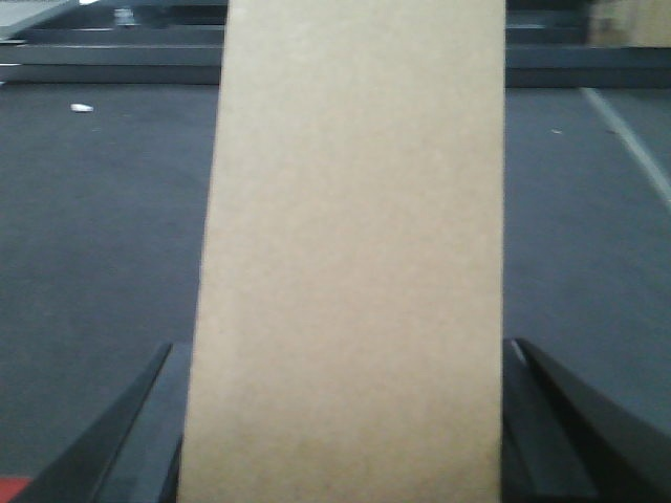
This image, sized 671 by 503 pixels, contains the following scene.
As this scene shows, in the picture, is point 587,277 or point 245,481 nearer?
point 245,481

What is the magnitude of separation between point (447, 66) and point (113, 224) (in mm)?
699

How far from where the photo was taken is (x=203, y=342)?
3.51 inches

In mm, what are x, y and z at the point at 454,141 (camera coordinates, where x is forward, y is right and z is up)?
(94, 22, 17)

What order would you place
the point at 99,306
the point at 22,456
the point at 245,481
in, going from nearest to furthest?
1. the point at 245,481
2. the point at 22,456
3. the point at 99,306

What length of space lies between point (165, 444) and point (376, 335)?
45 mm

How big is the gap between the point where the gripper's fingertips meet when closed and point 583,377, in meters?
0.428

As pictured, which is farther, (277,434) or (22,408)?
(22,408)

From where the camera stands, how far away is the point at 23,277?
0.619 meters

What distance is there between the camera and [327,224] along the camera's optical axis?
9.2 cm

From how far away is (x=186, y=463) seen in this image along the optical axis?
85mm

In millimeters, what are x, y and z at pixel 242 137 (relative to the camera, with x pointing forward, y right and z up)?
(96, -17, 18)

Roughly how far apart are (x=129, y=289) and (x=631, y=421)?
1.939ft

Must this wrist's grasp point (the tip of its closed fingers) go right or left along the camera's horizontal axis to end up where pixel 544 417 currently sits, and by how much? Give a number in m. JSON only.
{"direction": "right", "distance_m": 0.040}

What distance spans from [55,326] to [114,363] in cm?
9.6

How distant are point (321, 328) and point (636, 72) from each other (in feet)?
3.906

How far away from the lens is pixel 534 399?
10.4 cm

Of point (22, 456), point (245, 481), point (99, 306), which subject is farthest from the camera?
point (99, 306)

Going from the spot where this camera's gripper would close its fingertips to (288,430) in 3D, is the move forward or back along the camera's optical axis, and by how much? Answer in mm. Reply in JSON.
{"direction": "back", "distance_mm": 35}

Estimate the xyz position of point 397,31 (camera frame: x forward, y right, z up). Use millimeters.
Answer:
(98, 12, 38)

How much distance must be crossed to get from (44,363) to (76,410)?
0.076 m

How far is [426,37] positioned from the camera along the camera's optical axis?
0.098m

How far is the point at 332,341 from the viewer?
89mm

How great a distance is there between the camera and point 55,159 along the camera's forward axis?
87.5 cm

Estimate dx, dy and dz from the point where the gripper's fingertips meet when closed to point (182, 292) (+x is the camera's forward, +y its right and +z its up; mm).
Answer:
(470, -172, -36)

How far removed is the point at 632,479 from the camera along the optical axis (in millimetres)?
78

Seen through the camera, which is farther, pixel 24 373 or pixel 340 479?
pixel 24 373
